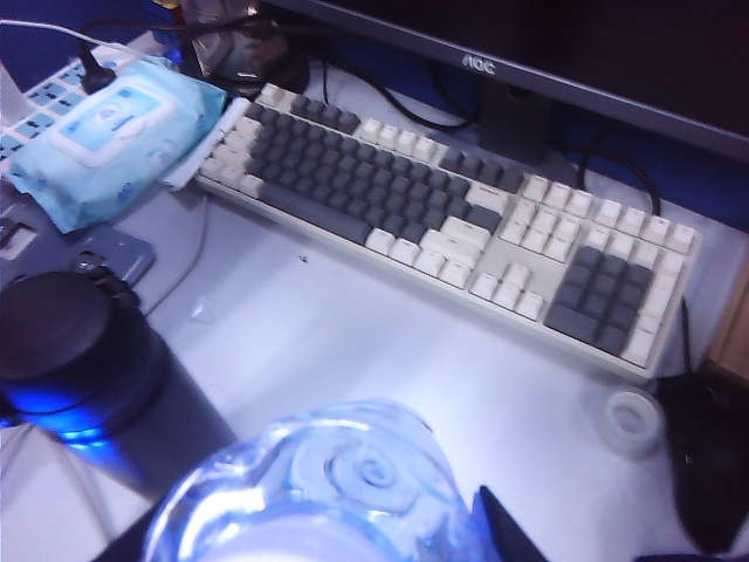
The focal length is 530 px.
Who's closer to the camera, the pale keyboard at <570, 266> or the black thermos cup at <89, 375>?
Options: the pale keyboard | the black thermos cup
the black thermos cup
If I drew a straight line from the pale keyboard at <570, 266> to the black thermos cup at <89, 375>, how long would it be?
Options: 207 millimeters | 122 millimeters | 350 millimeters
350 millimeters
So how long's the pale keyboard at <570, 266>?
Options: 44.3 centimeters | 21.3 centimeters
44.3 centimeters
